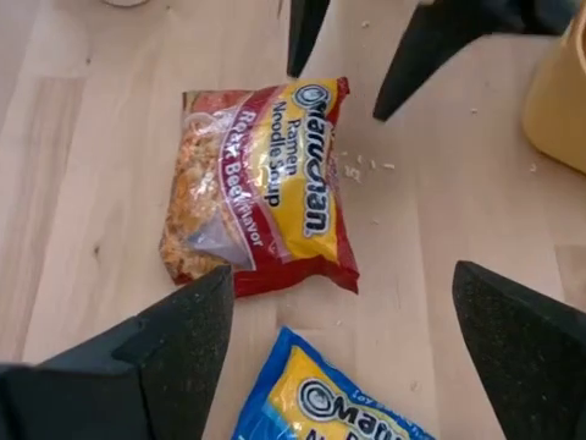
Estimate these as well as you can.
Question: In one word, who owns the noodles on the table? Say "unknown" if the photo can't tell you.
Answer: Unknown

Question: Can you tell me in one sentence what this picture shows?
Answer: Two packets of Maruchan noodles lie on a light wooden surface with a few small crumbs, with dark gripper fingers reaching in from the edges and part of a yellow object at the right.

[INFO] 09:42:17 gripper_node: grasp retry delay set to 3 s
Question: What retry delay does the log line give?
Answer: 3 s

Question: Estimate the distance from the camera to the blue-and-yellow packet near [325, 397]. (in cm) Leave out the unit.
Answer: 19.8

